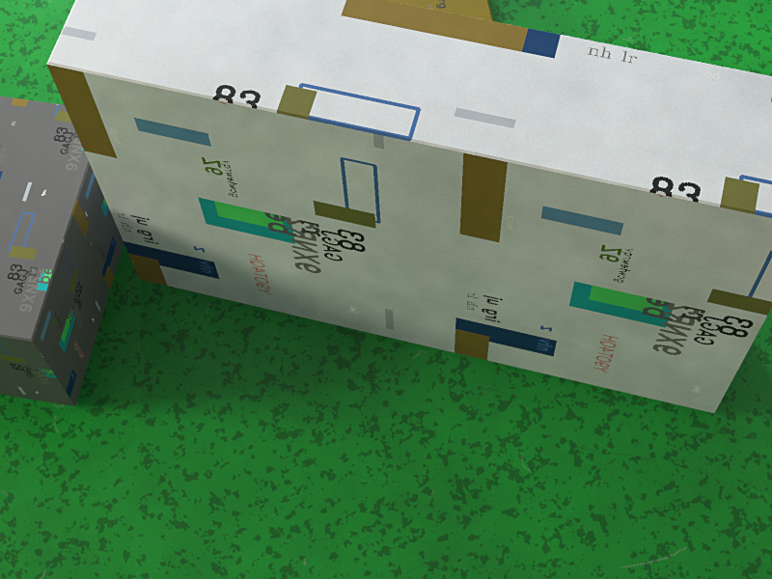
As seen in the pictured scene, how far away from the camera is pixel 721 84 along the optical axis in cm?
50.0

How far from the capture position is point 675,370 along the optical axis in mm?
608

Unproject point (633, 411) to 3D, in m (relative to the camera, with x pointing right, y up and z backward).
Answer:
(0.118, -0.058, -0.642)

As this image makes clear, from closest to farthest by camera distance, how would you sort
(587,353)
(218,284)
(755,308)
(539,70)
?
(539,70)
(755,308)
(587,353)
(218,284)

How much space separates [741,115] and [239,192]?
0.679 feet

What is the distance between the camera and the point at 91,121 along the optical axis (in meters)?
0.544

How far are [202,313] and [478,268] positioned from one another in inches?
6.57

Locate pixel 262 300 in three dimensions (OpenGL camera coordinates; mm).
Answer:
(-61, -5, -662)

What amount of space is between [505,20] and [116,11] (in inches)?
11.16

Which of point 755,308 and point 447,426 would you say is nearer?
point 755,308

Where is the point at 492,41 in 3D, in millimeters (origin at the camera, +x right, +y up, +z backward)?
(41, 95, -511)

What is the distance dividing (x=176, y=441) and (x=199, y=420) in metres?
0.015

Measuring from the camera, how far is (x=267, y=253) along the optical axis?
2.008ft

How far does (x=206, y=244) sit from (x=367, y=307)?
0.081 meters

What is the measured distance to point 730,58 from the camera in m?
0.730

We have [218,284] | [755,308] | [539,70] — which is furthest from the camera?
[218,284]

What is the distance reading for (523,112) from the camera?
19.56 inches

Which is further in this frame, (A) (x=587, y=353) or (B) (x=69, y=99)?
(A) (x=587, y=353)

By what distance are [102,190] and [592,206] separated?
0.743 feet

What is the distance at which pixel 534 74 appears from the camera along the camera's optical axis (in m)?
0.504

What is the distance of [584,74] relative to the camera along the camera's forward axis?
0.503 m

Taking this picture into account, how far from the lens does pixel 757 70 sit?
2.380 feet

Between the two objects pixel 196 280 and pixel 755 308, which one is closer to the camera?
pixel 755 308
